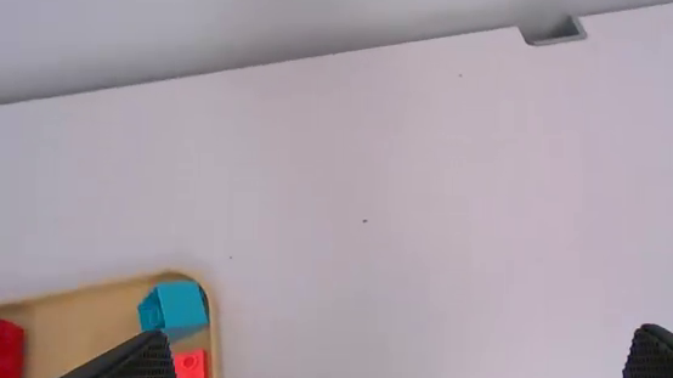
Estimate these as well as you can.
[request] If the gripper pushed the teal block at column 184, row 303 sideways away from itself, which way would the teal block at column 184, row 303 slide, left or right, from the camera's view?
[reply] Left
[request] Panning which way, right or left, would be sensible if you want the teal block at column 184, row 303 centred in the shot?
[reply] Left
